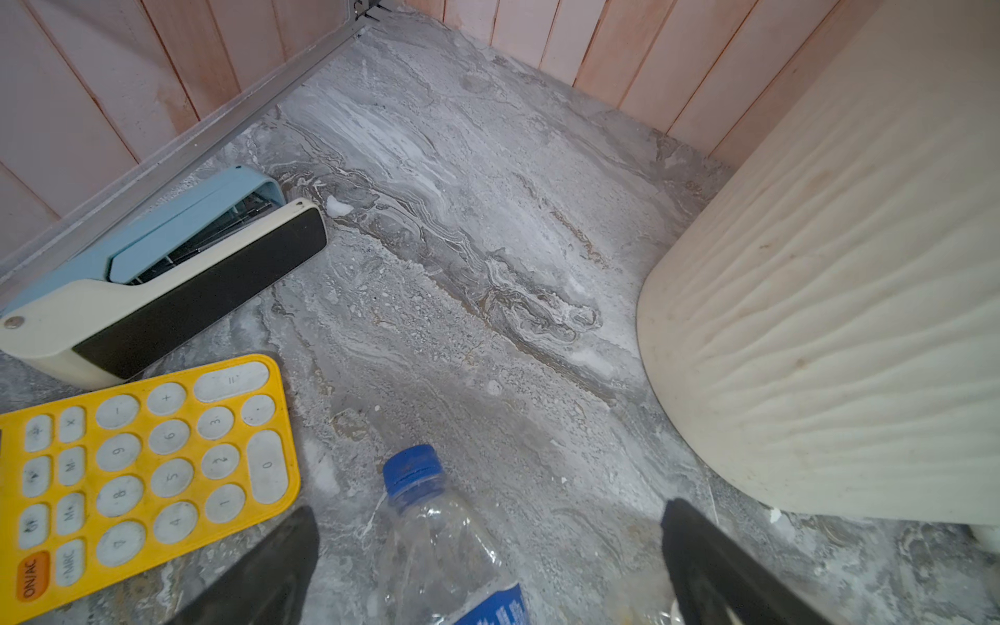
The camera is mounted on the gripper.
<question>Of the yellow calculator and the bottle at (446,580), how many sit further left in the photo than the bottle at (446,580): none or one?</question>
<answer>One</answer>
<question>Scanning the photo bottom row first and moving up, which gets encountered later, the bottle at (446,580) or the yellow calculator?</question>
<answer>The yellow calculator</answer>
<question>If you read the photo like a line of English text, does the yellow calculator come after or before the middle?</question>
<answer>Before</answer>
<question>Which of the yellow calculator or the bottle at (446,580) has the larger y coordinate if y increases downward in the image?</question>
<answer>The bottle</answer>
